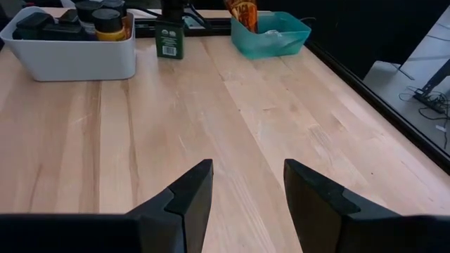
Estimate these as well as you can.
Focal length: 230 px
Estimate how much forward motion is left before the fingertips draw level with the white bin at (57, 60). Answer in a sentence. To be level with the white bin at (57, 60), the gripper must still advance 0.303 m.
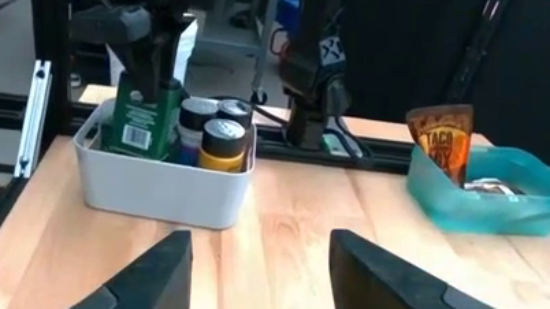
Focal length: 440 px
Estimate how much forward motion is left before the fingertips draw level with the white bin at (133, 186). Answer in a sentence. To be level with the white bin at (133, 186), the gripper must still advance 0.338 m.
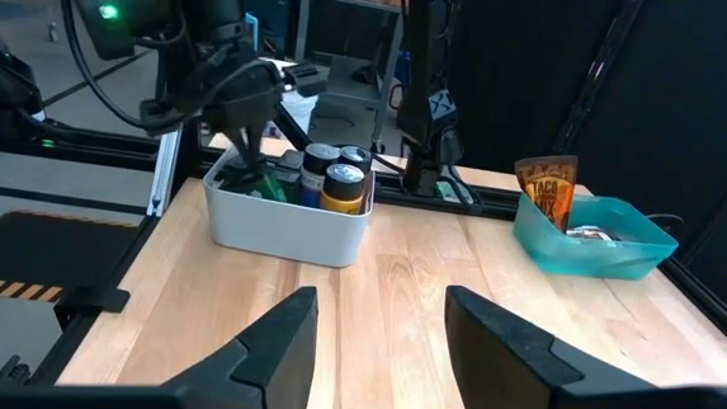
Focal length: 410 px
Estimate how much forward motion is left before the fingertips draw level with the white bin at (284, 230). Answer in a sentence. To be level with the white bin at (284, 230), the gripper must still advance 0.343 m.
